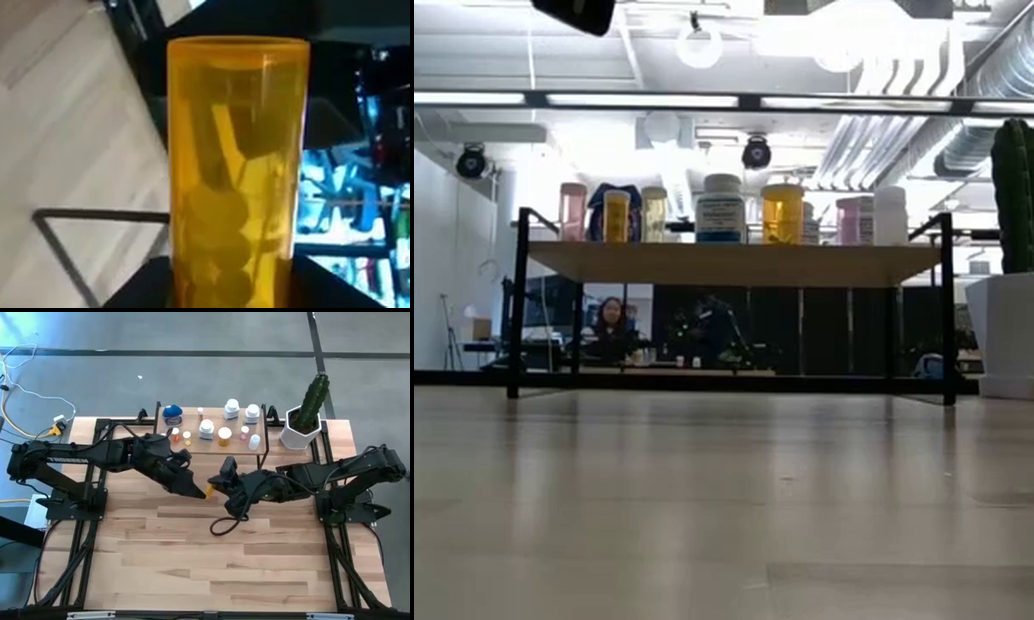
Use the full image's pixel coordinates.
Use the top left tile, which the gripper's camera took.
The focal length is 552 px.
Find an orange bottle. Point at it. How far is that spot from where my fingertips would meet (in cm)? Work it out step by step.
Where the fingertips would meet: pixel (233, 277), depth: about 10.9 cm
Orange bottle: pixel (235, 210), depth: about 9.1 cm
Forward = object depth - fingertip depth = 9.1 - 10.9 = -1.8 cm
Right of the fingertips: about -0.1 cm
Down from the fingertips: about -1.4 cm
Total distance = sqrt(forward^2 + right^2 + down^2) = sqrt((-1.8)^2 + (-0.1)^2 + (-1.4)^2) = 2.3 cm
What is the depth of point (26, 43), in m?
0.48
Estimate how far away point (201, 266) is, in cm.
9.4
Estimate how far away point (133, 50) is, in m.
0.61
